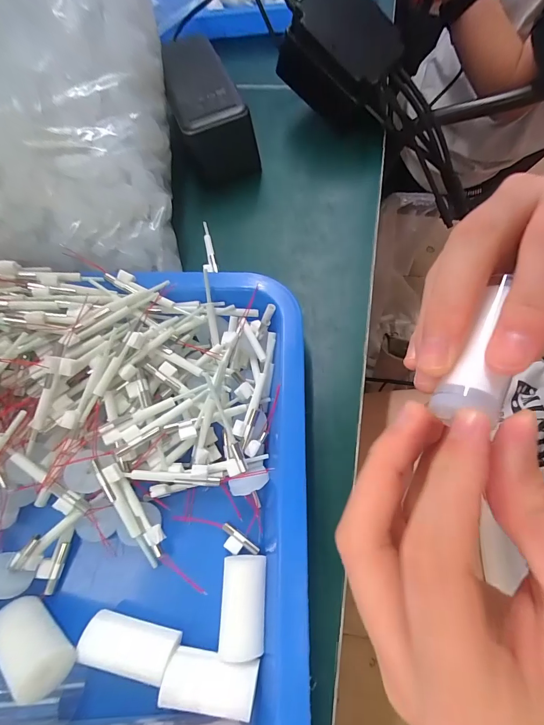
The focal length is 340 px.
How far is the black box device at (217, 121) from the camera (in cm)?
28.5
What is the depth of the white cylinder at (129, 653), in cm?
15.6
